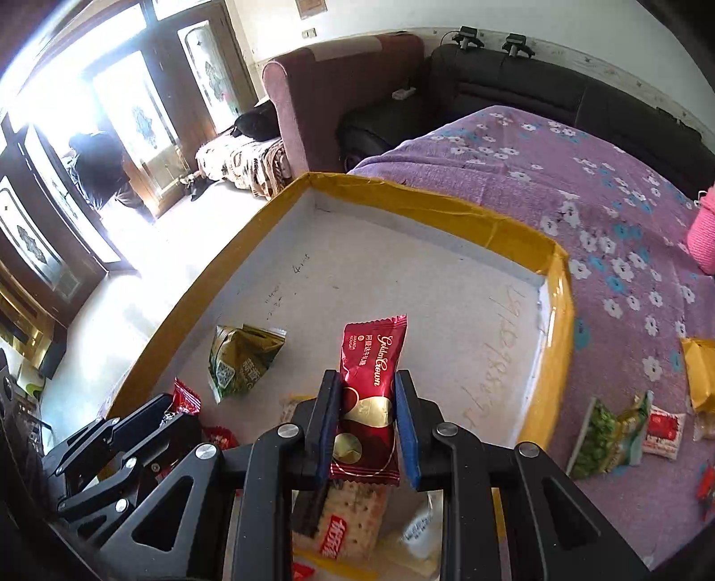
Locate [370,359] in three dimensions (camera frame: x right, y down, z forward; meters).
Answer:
(0.003, 0.024, 0.128)

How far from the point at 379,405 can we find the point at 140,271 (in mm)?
2478

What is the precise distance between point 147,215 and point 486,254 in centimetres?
321.3

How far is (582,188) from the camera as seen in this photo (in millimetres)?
248

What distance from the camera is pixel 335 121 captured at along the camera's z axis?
1.080 m

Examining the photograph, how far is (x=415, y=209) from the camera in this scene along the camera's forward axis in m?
0.204

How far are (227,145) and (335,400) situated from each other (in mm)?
2203

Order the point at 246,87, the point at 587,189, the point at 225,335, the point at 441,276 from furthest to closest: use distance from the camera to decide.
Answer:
the point at 246,87
the point at 587,189
the point at 441,276
the point at 225,335

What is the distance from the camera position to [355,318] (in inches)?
7.32

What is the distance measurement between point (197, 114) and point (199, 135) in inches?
9.79

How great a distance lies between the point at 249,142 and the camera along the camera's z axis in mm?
1501

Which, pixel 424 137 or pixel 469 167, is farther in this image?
pixel 424 137

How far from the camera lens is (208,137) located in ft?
7.072

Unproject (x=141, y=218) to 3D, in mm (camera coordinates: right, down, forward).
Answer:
(-2344, -939, 2075)

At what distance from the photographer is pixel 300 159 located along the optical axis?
1172 mm

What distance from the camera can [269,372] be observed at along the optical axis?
0.565ft

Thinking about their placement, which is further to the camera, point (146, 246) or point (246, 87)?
point (246, 87)

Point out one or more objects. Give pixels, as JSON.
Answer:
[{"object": "green pea packet", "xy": [603, 438]}, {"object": "yellow packet", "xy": [700, 371]}]
